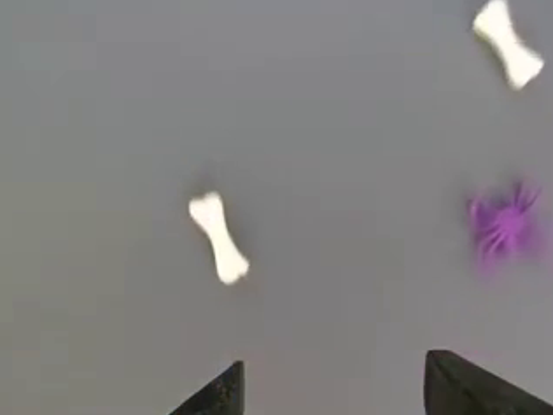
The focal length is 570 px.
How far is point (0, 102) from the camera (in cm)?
14.7
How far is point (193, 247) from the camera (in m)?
0.16
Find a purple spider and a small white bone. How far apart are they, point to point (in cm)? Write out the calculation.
Purple spider: pixel (503, 228), depth ≈ 17.7 cm
Small white bone: pixel (522, 63), depth ≈ 16.4 cm
Gap across the image ≈ 4.7 cm
Depth gap = 17.7 - 16.4 = 1.3 cm
Total distance = √(gap across the image² + depth gap²) = √(4.7² + 1.3²) = 4.9 cm
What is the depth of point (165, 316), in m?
0.17
